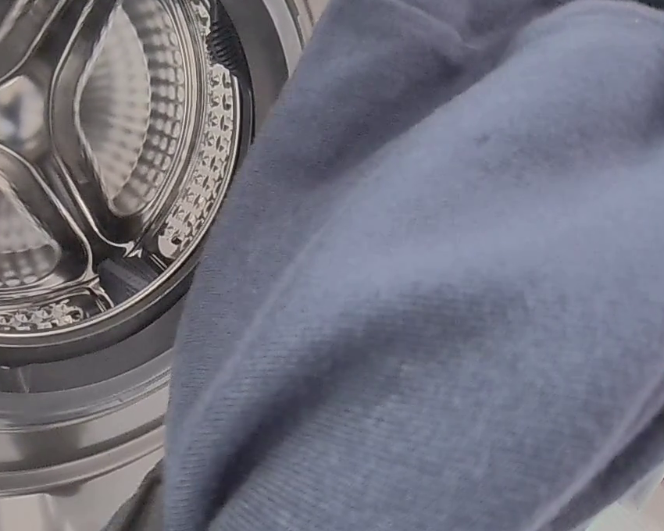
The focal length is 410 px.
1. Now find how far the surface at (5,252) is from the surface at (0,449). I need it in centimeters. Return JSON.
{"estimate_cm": 30.2}
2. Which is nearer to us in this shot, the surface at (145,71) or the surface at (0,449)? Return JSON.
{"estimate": "surface at (0,449)"}
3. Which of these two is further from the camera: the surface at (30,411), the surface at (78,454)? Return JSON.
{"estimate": "surface at (78,454)"}
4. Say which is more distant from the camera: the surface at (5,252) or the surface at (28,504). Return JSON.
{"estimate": "surface at (5,252)"}
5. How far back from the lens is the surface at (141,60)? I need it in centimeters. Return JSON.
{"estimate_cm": 44.3}
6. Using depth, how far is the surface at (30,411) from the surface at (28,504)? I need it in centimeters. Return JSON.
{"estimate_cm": 10.2}
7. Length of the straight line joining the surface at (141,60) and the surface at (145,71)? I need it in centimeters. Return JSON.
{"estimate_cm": 1.6}
